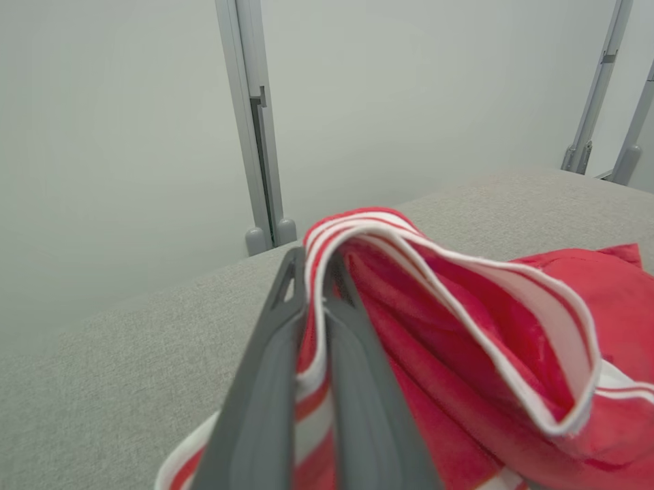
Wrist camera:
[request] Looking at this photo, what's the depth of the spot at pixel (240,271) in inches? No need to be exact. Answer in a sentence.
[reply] It's roughly 15 inches from the lens.
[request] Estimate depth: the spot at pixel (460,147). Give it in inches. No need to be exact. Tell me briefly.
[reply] Approximately 33 inches.
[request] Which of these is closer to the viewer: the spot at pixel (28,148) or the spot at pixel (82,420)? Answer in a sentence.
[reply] The nearer one is the spot at pixel (82,420).
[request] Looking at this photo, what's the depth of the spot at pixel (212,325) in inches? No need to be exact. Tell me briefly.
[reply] About 12 inches from the camera.
